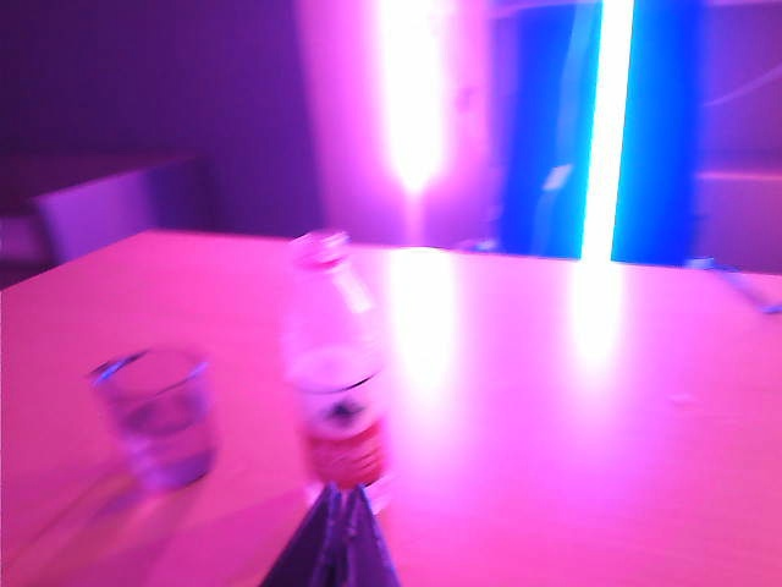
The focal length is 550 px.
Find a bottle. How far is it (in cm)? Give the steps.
Pixel: (332, 355)
Endpoints: (286, 371), (380, 367)
Apparent size = sqrt((380 - 286)^2 + (371 - 367)^2) = 94 px
True size ≈ 6.7 cm
Distance from the camera = focal length * true size / apparent size = 550 * 6.7 / 94 = 39.2 cm
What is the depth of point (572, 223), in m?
1.289
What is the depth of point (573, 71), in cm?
122.5
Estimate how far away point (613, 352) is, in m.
0.646
